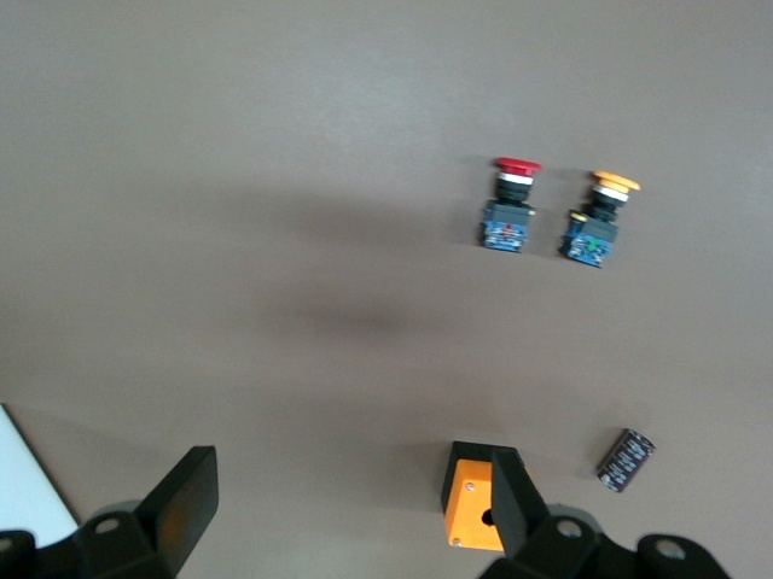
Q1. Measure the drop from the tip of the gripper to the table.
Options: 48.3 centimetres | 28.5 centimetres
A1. 28.5 centimetres

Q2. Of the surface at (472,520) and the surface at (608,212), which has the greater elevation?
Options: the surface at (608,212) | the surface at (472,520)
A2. the surface at (472,520)

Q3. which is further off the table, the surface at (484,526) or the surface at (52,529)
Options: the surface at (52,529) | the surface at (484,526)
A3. the surface at (484,526)

